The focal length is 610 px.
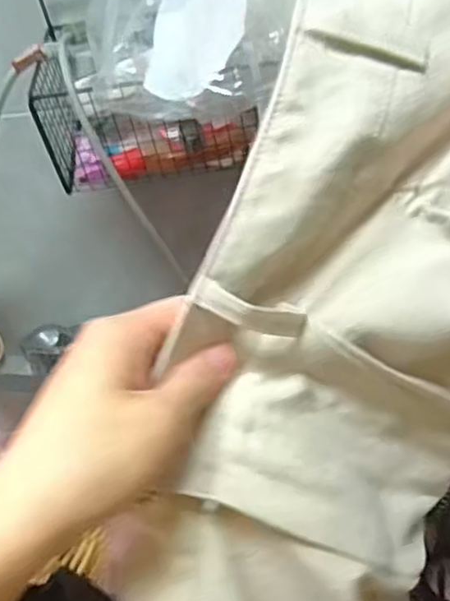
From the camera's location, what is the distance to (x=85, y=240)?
2.633 feet

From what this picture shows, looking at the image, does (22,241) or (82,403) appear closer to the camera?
(82,403)

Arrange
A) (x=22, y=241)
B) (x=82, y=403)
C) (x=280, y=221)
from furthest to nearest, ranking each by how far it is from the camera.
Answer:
1. (x=22, y=241)
2. (x=280, y=221)
3. (x=82, y=403)

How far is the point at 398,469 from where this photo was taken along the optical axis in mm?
339

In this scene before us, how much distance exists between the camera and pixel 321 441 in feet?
0.96

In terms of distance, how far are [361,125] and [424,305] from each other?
3.27 inches

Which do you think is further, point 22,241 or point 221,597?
point 22,241

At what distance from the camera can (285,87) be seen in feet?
0.83

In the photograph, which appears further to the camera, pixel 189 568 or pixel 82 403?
pixel 189 568

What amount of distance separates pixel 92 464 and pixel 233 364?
0.09 m

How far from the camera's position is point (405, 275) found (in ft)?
0.90

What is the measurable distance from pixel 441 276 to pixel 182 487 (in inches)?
5.83

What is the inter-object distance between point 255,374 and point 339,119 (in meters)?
0.12

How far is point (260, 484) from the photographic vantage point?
0.892 feet

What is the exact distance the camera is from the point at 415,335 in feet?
0.91

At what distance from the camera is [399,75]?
25.5 cm

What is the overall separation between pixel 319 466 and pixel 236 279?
0.10 meters

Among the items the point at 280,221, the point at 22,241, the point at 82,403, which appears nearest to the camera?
the point at 82,403

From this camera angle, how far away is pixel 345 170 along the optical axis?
0.26m

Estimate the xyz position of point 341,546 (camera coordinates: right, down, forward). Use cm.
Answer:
(5.7, 12.1, 28.2)

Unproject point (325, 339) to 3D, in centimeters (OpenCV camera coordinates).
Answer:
(4.8, 2.0, 28.3)

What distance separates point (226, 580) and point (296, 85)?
21.7cm

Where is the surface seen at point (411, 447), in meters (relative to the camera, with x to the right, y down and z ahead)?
(0.109, 0.086, 0.335)
